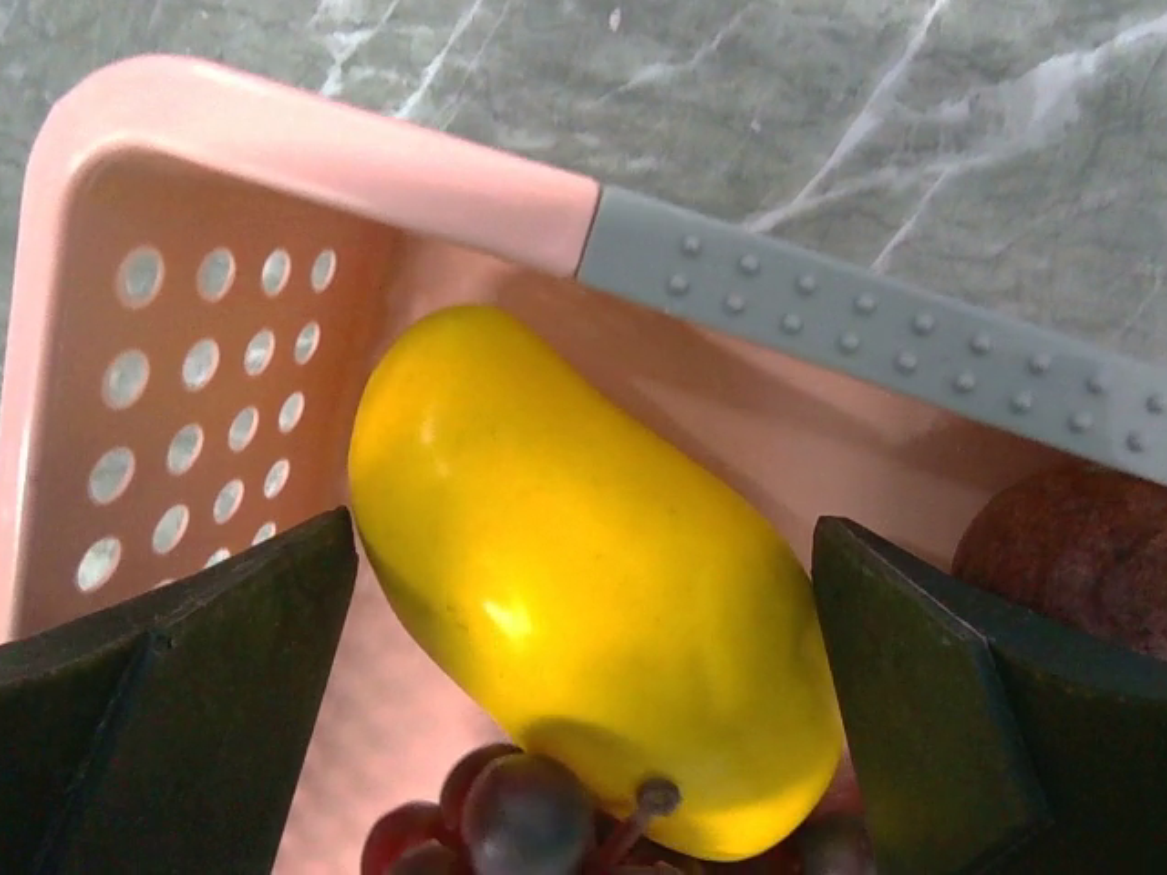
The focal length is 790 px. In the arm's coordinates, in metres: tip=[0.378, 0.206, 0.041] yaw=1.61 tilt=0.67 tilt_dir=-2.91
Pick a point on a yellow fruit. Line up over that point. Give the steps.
Yellow fruit: pixel (597, 584)
Where the gripper would land: (583, 533)
Offset right in the image ≈ 0.007 m
Offset up in the image ≈ 0.001 m
Image right, in the arm's axes = (cos(yaw), sin(yaw)) = (cos(1.61), sin(1.61)) = (-0.039, 0.999)
Image up, in the arm's axes = (-sin(yaw), cos(yaw)) = (-0.999, -0.039)
Move = offset right * image right + offset up * image up = 0.007 * (-0.039, 0.999) + 0.001 * (-0.999, -0.039) = (-0.001, 0.007) m
New position = tip + move = (0.378, 0.206) + (-0.001, 0.007) = (0.377, 0.213) m
Length of the move = sqrt((-0.001)^2 + 0.007^2) = 0.007 m
Lined up to begin with (within 0.02 m)? 0.007 < 0.02, so yes
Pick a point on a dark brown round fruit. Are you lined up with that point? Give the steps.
Dark brown round fruit: pixel (1107, 551)
Where the gripper would land: (583, 533)
Offset right in the image ≈ 0.088 m
Offset up in the image ≈ 0.005 m (as if seen from straight overhead; perspective puts the point's pixel below the landing spot)
Image right, in the arm's axes = (cos(yaw), sin(yaw)) = (cos(1.61), sin(1.61)) = (-0.039, 0.999)
Image up, in the arm's axes = (-sin(yaw), cos(yaw)) = (-0.999, -0.039)
Move = offset right * image right + offset up * image up = 0.088 * (-0.039, 0.999) + 0.005 * (-0.999, -0.039) = (-0.008, 0.088) m
New position = tip + move = (0.378, 0.206) + (-0.008, 0.088) = (0.370, 0.294) m
Length of the move = sqrt((-0.008)^2 + 0.088^2) = 0.088 m
Lined up (within 0.02 m)? 0.088 >= 0.02, so no
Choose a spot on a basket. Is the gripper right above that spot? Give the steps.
Basket: pixel (259, 223)
Where the gripper would land: (583, 533)
Offset right in the image ≈ -0.046 m
Offset up in the image ≈ 0.056 m
Image right, in the arm's axes = (cos(yaw), sin(yaw)) = (cos(1.61), sin(1.61)) = (-0.039, 0.999)
Image up, in the arm's axes = (-sin(yaw), cos(yaw)) = (-0.999, -0.039)
Move = offset right * image right + offset up * image up = -0.046 * (-0.039, 0.999) + 0.056 * (-0.999, -0.039) = (-0.054, -0.048) m
New position = tip + move = (0.378, 0.206) + (-0.054, -0.048) = (0.324, 0.158) m
Length of the move = sqrt((-0.054)^2 + (-0.048)^2) = 0.072 m
Lined up (within 0.02 m)? 0.072 >= 0.02, so no
